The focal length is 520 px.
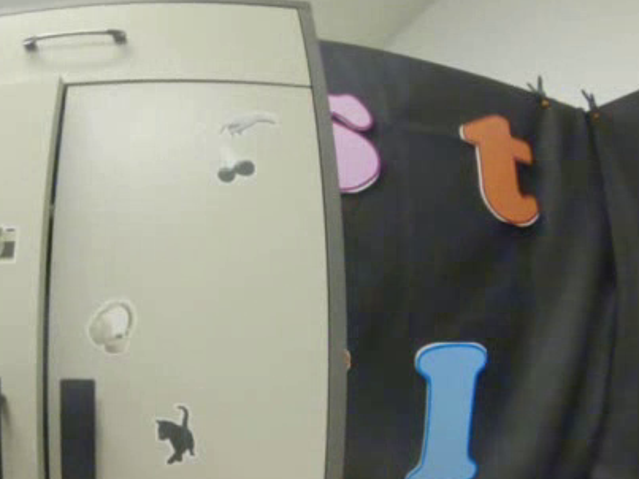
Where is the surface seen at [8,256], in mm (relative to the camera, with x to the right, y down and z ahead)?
(-263, 5, 380)

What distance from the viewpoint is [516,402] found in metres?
0.919

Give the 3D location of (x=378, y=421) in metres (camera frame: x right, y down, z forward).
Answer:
(0.112, 0.345, 0.826)

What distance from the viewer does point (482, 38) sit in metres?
1.777

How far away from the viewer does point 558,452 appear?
919mm

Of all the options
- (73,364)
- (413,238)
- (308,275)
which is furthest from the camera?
(413,238)

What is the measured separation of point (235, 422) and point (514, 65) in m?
1.639

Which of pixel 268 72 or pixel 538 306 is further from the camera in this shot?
pixel 538 306

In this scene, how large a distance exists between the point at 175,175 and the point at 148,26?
24.1 centimetres

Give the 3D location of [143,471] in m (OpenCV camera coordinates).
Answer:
(-0.144, 0.221, 0.367)

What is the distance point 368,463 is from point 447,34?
198.3 cm

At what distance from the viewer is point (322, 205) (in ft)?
1.618

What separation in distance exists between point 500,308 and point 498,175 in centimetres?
31.3

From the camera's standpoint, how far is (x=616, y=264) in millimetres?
1061

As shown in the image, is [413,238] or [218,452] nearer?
[218,452]

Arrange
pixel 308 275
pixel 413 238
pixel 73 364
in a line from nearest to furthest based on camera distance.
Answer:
pixel 73 364
pixel 308 275
pixel 413 238

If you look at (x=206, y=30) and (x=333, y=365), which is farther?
(x=206, y=30)

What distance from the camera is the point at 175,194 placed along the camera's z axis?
45.6 centimetres

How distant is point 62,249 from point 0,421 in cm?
18.2

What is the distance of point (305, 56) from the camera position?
1.859 ft

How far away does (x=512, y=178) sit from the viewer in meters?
1.052

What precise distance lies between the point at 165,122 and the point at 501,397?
81.2cm

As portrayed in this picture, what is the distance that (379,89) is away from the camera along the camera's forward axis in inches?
40.15
